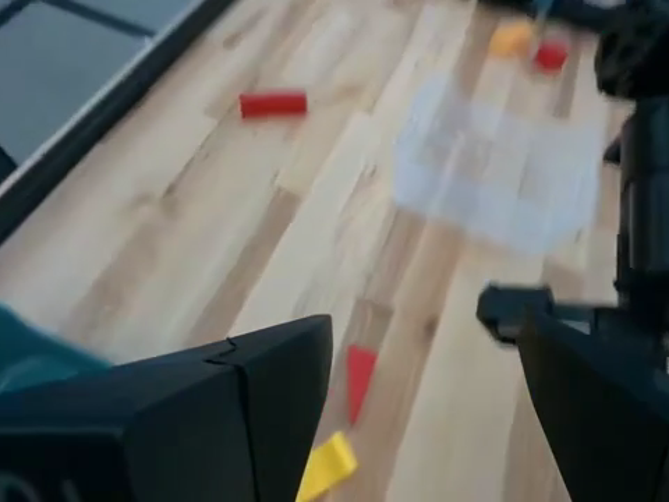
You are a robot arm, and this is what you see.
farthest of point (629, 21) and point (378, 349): point (378, 349)
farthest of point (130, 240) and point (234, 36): point (234, 36)
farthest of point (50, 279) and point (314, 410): point (50, 279)
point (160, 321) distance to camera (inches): 16.2
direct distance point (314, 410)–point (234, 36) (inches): 24.3
